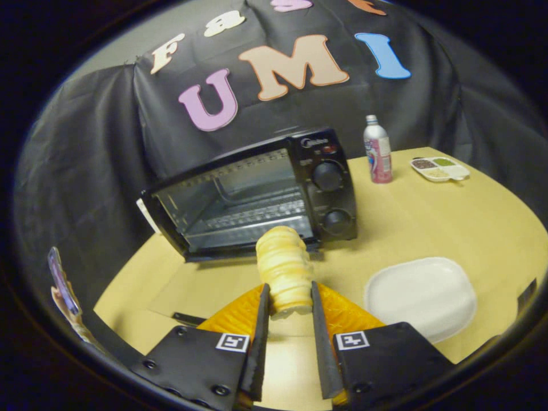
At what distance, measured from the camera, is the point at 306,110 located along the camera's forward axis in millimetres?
609

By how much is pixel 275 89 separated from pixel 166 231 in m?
0.651

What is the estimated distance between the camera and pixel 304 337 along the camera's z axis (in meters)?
0.168

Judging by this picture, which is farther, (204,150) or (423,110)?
(204,150)

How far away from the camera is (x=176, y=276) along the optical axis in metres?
0.360

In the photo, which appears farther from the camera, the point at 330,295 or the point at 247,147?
the point at 247,147

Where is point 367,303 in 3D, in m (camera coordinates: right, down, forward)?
(0.112, 0.138, 0.178)

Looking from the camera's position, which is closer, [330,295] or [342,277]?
[330,295]

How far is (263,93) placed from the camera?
59.9 centimetres

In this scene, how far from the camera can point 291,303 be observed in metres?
0.117

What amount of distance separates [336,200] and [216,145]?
726 millimetres

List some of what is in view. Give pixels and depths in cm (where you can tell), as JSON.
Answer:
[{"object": "pink-and-white bottle", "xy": [377, 151], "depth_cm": 39.2}, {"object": "tan table", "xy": [424, 222], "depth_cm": 24.9}, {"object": "black toaster oven", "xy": [264, 194]}, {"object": "phone", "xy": [61, 281]}, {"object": "white empty plate", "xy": [420, 297], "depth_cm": 14.2}, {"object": "small divided dish", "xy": [439, 170], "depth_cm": 34.9}]

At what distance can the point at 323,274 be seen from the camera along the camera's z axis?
9.80 inches

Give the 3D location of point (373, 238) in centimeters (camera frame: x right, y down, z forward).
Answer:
(16.4, 6.3, 27.4)

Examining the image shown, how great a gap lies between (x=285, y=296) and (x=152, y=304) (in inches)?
14.74

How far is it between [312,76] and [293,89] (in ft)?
0.320

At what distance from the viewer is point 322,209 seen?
0.815 feet

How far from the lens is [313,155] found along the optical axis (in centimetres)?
20.9
